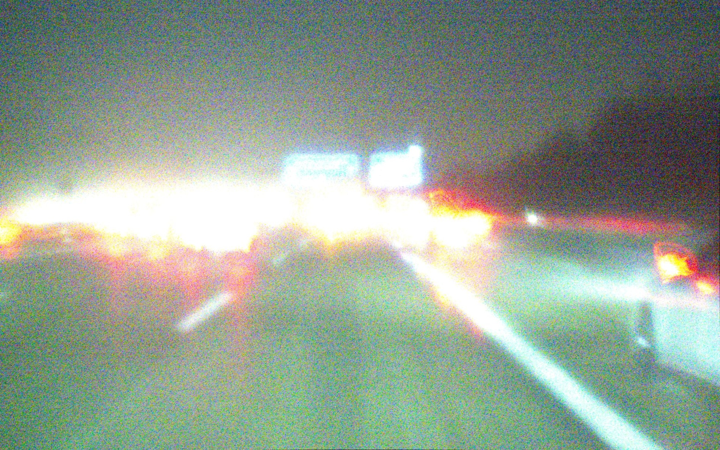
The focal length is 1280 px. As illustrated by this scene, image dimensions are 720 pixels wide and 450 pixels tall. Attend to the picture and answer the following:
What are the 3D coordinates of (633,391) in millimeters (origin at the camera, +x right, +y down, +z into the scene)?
(2221, 1364, 10322)

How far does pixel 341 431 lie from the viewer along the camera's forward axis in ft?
27.8

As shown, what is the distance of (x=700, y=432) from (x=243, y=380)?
409 cm

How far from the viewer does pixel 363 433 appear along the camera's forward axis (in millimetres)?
8486

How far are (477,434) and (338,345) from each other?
4.84m

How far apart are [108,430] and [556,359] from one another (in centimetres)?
489

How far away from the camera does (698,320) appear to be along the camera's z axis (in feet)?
30.9

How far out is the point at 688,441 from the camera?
8.17 meters

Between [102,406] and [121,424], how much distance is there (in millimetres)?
926

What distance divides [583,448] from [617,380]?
332 cm

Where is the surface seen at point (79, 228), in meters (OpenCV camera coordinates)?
(-10.62, 0.29, 49.08)

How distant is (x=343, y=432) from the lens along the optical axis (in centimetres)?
859

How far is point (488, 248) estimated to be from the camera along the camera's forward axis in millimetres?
40916

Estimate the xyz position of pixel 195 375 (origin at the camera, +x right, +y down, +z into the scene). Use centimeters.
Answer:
(-143, 136, 1135)

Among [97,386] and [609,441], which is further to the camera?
[97,386]

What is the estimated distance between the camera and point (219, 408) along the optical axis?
959 cm

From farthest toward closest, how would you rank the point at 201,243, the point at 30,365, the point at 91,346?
the point at 201,243
the point at 91,346
the point at 30,365

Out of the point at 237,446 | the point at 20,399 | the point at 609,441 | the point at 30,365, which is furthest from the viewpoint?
the point at 30,365

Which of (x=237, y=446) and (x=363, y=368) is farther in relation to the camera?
(x=363, y=368)

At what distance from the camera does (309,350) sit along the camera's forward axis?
13.2 metres

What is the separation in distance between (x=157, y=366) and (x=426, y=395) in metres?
2.76

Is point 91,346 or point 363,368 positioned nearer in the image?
point 363,368

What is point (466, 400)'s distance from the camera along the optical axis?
10006 millimetres
